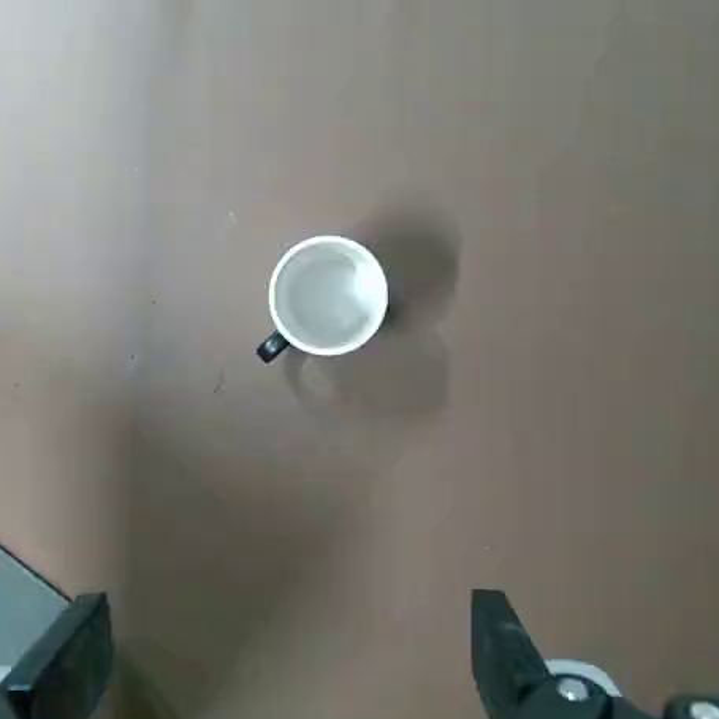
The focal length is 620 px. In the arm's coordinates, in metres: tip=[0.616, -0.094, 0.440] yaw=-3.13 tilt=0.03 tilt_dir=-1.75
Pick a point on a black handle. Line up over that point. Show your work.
Black handle: pixel (276, 344)
Where the gripper would land: (320, 401)
Gap right in the image ≈ -0.035 m
Gap up in the image ≈ 0.056 m
Image right, in the arm's axes = (cos(yaw), sin(yaw)) = (cos(-3.13), sin(-3.13)) = (-1.000, -0.012)
Image up, in the arm's axes = (-sin(yaw), cos(yaw)) = (0.012, -1.000)
Move = gap right · image right + gap up · image up = -0.035 · (-1.000, -0.012) + 0.056 · (0.012, -1.000) = (0.036, -0.056) m
Target = tip + move = (0.616, -0.094) + (0.036, -0.056) = (0.652, -0.150) m
Distance to move = √(0.036² + (-0.056)²) = 0.067 m
Lined up already (within 0.02 m)? 0.067 ≥ 0.02, so no
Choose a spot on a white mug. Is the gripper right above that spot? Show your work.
White mug: pixel (330, 284)
Where the gripper would land: (320, 401)
Gap right in the image ≈ 0.010 m
Gap up in the image ≈ 0.111 m
Image right, in the arm's axes = (cos(yaw), sin(yaw)) = (cos(-3.13), sin(-3.13)) = (-1.000, -0.012)
Image up, in the arm's axes = (-sin(yaw), cos(yaw)) = (0.012, -1.000)
Move = gap right · image right + gap up · image up = 0.010 · (-1.000, -0.012) + 0.111 · (0.012, -1.000) = (-0.009, -0.111) m
Target = tip + move = (0.616, -0.094) + (-0.009, -0.111) = (0.607, -0.205) m
Distance to move = √((-0.009)² + (-0.111)²) = 0.111 m
Lined up (within 0.02 m)? 0.111 ≥ 0.02, so no
